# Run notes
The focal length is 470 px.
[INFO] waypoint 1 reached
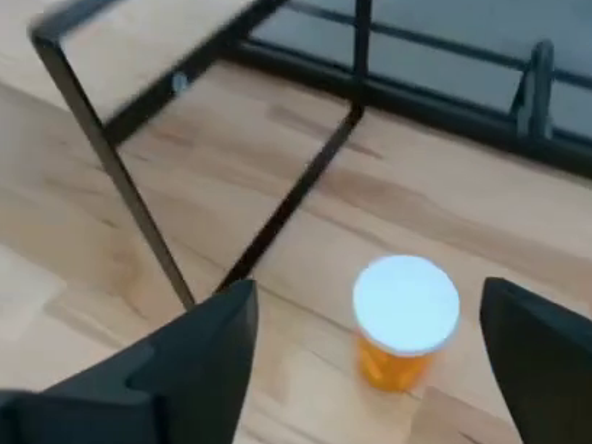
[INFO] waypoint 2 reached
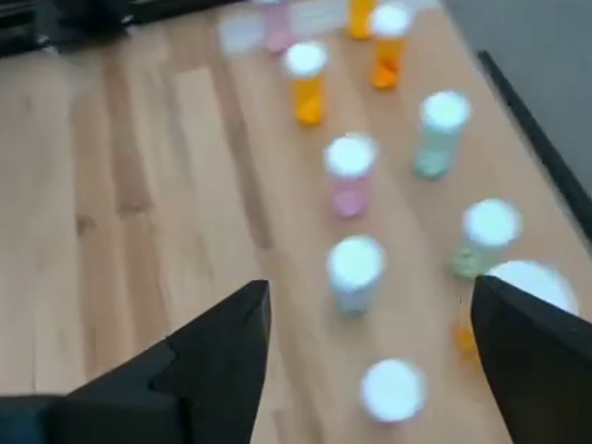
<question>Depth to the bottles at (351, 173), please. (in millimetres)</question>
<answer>268mm</answer>
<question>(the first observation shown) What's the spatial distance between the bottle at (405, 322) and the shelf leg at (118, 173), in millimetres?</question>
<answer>124mm</answer>
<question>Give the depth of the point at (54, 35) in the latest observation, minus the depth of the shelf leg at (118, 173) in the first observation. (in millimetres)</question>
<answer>440mm</answer>
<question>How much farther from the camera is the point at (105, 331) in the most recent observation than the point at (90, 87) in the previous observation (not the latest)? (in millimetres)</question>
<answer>291mm</answer>
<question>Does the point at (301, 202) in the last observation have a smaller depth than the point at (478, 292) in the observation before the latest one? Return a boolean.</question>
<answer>false</answer>
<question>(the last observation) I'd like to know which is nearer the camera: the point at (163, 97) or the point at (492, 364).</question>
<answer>the point at (492, 364)</answer>
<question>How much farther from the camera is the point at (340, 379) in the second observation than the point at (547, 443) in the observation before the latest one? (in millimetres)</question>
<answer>197mm</answer>
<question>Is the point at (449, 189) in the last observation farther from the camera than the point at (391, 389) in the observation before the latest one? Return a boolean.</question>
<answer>true</answer>
